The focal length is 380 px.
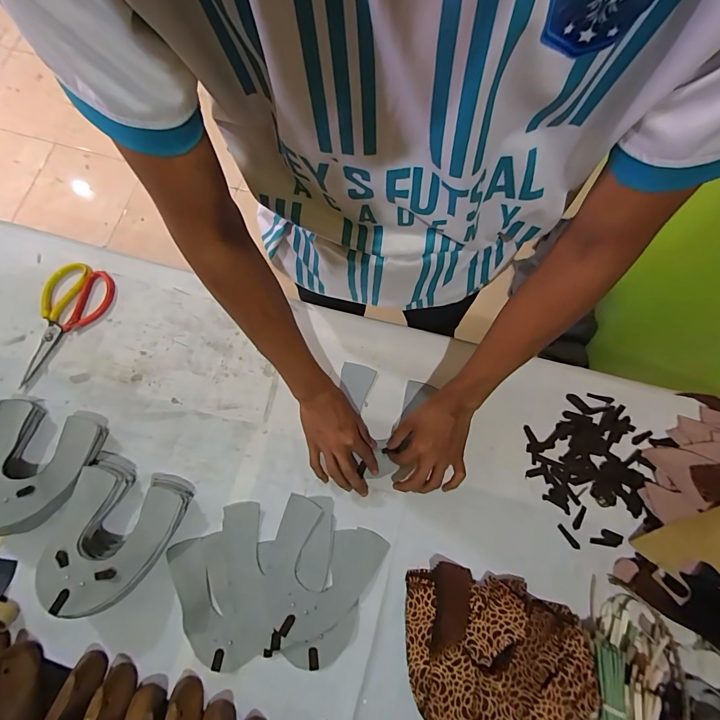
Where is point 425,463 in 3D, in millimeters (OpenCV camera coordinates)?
(86, 136, 493)

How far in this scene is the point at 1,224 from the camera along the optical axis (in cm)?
64.9

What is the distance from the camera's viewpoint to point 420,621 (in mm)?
502

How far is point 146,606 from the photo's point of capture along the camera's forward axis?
507 millimetres

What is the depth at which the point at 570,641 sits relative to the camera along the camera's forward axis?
49.6 cm

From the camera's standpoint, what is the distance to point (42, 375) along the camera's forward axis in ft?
1.949

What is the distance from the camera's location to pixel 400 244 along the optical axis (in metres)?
0.373

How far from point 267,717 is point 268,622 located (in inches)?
4.53

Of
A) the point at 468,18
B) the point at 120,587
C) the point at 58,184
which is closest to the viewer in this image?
the point at 468,18

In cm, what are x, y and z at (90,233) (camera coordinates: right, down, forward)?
(-106.4, -50.0, 148.5)

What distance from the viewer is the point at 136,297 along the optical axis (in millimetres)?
626

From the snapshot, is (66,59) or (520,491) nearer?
(66,59)

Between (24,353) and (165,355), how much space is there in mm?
221

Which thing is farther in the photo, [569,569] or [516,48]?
[569,569]

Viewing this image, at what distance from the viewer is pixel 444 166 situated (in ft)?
0.809

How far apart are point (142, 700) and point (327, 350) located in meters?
0.511

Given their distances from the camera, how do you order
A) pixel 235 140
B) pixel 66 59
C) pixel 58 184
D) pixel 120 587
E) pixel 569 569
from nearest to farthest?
pixel 66 59
pixel 235 140
pixel 120 587
pixel 569 569
pixel 58 184

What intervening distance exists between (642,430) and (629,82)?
1.755 ft

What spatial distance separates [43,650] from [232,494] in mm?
317

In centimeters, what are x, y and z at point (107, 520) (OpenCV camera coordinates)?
(-36.0, 22.9, 53.5)

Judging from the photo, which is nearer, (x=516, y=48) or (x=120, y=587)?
(x=516, y=48)

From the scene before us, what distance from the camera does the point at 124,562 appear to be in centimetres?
48.3

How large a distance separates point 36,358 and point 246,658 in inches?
21.42
